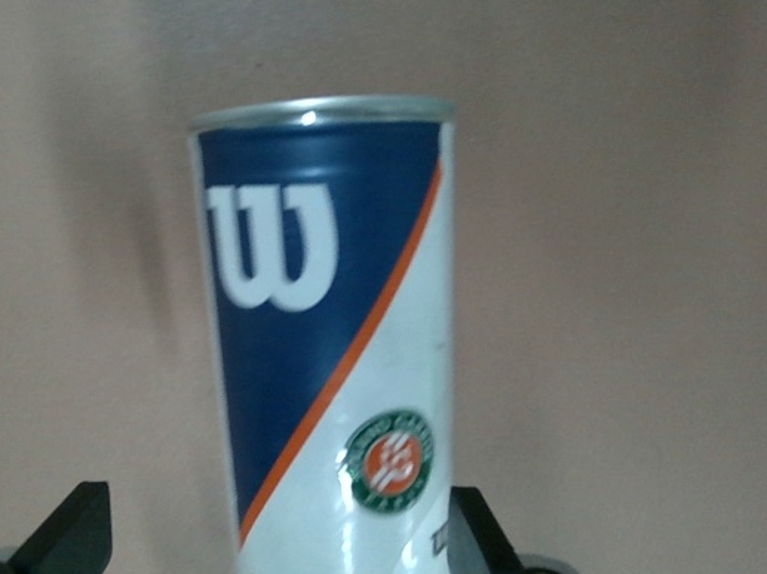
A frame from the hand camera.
How should the TCP move, along its own three axes, to reach the can at (x=327, y=193) (meters)? Answer in a sentence.
Measured from the fingertips in the gripper frame, the can at (x=327, y=193) lies 0.013m to the right, 0.090m up and 0.024m back.
